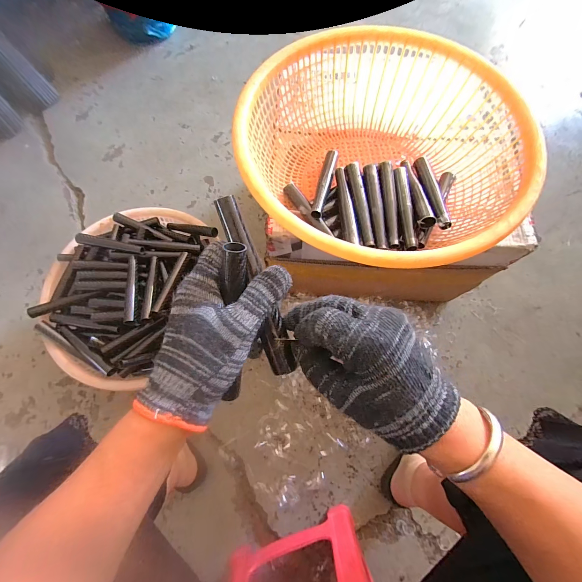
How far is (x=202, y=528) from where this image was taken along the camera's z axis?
0.588 m

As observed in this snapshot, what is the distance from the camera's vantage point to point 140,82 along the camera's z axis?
0.978 metres

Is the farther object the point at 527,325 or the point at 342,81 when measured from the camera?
the point at 527,325

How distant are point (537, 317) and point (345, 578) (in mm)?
713

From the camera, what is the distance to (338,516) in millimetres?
574

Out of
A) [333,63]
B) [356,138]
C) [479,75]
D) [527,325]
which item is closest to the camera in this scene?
[479,75]

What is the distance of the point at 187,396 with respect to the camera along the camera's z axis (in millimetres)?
182

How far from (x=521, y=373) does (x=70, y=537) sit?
0.859 m

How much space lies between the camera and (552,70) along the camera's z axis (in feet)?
3.216

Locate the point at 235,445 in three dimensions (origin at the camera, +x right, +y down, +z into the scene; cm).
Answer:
(-12.3, 34.5, 63.7)

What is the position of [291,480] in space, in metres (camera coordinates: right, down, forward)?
(0.001, 0.406, 0.615)

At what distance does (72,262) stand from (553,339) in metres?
1.130

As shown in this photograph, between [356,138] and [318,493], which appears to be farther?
[318,493]

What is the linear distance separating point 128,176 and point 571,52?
5.156 feet

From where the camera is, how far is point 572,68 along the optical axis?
3.218 feet

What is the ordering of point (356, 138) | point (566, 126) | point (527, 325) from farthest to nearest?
point (566, 126) → point (527, 325) → point (356, 138)

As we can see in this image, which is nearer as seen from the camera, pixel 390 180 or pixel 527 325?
pixel 390 180

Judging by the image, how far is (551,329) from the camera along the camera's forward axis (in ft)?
2.330

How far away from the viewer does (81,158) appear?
2.871 ft

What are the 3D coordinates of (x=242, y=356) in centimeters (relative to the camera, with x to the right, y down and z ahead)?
(-3.3, 4.5, 19.7)

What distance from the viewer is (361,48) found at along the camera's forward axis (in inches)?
18.31

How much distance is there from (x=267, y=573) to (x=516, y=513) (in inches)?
23.51

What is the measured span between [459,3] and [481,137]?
103.7 centimetres
